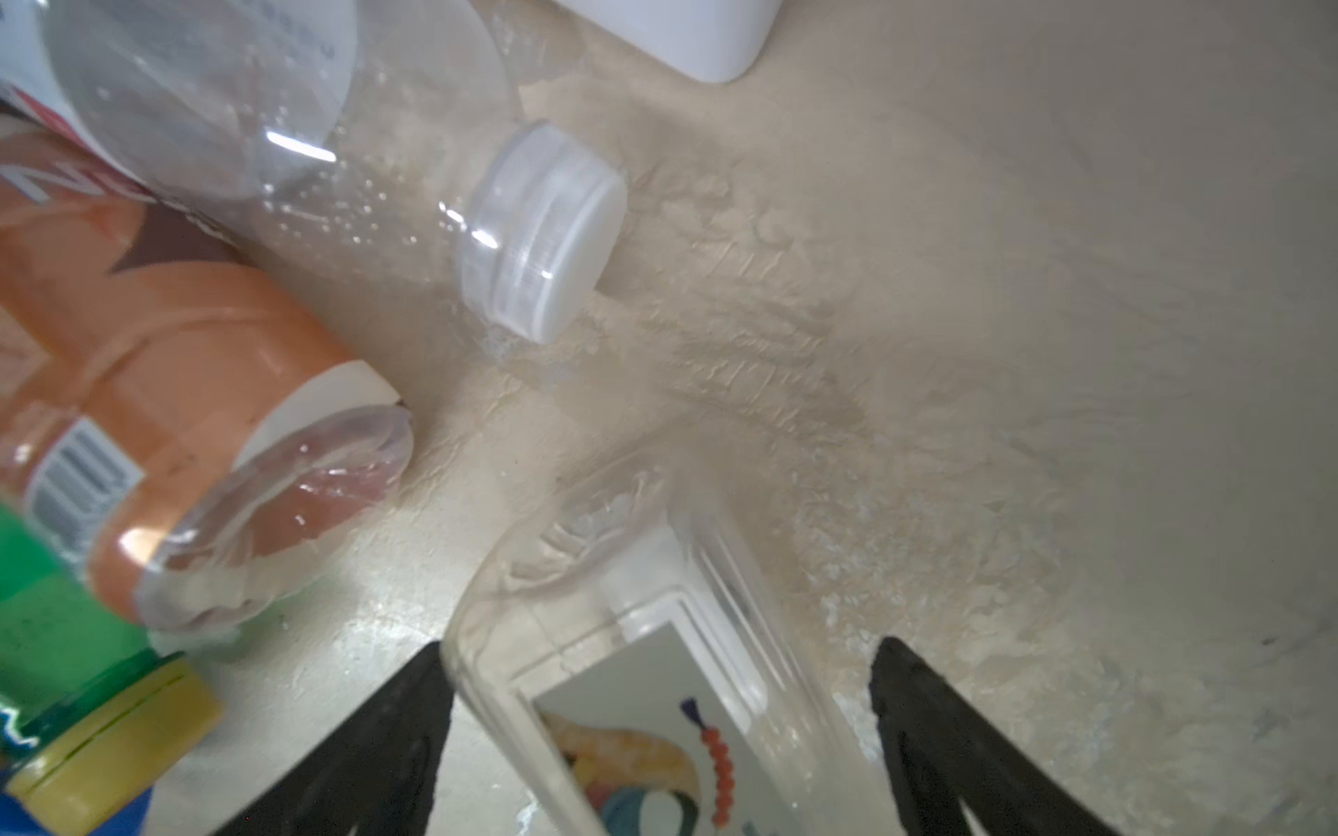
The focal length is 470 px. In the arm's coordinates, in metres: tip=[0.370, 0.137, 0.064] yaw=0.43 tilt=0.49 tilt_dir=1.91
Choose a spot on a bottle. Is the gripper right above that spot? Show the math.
Bottle: at (327, 123)
Spot straight below the gripper: (655, 598)
Gap right in the picture: about -0.064 m
Gap up in the picture: about 0.102 m
Picture right, in the arm's axes = (cos(yaw), sin(yaw)) = (cos(0.43), sin(0.43)) = (0.909, 0.417)
Picture up, in the arm's axes = (-sin(yaw), cos(yaw)) = (-0.417, 0.909)
Move = gap right * picture right + gap up * picture up = -0.064 * (0.909, 0.417) + 0.102 * (-0.417, 0.909) = (-0.101, 0.066) m
New position = tip + move = (0.370, 0.137) + (-0.101, 0.066) = (0.269, 0.203) m
Distance to move = sqrt((-0.101)^2 + 0.066^2) = 0.121 m
Lined up (within 0.02 m)? 0.121 >= 0.02, so no
